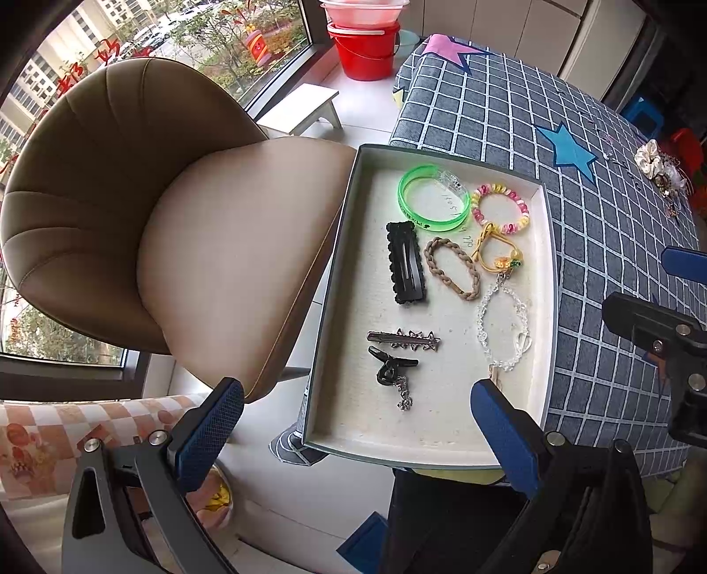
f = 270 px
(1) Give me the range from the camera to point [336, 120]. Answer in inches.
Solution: 35.3 inches
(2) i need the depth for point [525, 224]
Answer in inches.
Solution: 7.2 inches
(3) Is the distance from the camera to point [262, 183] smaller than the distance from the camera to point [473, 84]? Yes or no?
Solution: no
